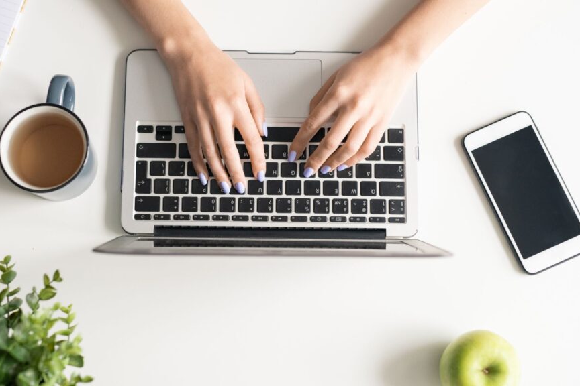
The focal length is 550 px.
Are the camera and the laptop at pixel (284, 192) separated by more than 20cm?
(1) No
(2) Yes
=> (2)
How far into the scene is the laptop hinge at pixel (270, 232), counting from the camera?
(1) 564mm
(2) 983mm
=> (1)
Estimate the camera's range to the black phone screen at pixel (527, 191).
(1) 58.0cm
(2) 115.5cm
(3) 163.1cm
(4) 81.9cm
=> (1)
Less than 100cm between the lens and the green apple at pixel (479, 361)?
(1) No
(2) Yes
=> (2)
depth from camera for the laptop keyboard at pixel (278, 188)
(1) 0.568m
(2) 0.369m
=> (1)
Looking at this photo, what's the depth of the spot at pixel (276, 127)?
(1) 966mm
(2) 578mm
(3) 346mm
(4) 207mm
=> (2)
